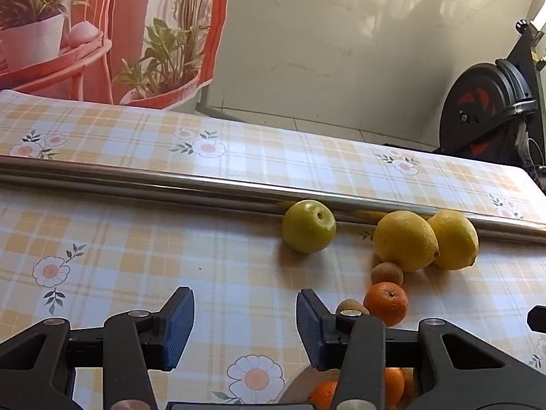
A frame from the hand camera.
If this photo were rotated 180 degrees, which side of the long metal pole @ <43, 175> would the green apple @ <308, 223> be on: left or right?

left

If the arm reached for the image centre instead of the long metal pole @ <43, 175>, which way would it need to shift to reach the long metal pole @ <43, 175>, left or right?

left

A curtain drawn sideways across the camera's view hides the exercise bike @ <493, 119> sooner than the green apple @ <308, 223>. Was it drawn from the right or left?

right

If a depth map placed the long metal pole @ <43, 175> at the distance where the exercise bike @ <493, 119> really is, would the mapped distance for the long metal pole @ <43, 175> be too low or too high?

too high

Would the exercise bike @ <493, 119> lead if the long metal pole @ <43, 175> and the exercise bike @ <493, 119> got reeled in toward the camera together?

no

